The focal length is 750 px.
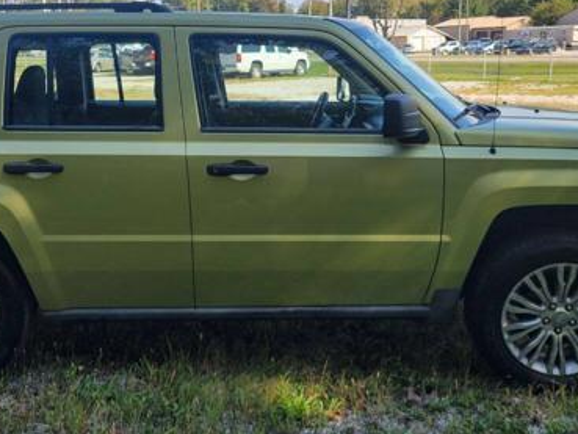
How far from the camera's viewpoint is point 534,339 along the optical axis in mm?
3947

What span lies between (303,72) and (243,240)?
0.94 metres

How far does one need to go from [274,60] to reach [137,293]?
140cm

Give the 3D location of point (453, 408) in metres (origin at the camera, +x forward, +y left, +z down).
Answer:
(3.83, -0.82, 0.95)

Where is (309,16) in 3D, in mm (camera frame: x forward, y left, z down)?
(3852, -105, -1037)

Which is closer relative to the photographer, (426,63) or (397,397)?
(397,397)

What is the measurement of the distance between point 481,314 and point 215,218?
1.44 m

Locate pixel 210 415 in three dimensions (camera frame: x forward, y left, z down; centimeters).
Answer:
(360, 37, 94)

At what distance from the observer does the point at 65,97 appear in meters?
3.82

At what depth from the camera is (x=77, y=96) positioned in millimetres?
3843

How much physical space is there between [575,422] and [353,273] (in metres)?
1.25

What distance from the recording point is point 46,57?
3797 millimetres

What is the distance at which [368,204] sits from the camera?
148 inches

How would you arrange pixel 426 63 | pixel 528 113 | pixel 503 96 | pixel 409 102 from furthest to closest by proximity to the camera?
pixel 426 63
pixel 503 96
pixel 528 113
pixel 409 102

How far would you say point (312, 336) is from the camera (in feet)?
15.5

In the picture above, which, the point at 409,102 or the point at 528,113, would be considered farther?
the point at 528,113

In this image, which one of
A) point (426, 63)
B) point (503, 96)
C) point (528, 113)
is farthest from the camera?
point (426, 63)

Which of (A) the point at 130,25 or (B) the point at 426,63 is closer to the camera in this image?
(A) the point at 130,25

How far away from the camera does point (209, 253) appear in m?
3.79

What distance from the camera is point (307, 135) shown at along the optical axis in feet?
12.4

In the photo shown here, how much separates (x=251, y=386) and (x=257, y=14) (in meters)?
1.93

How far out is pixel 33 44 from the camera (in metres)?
3.77

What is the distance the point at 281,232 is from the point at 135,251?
29.4 inches
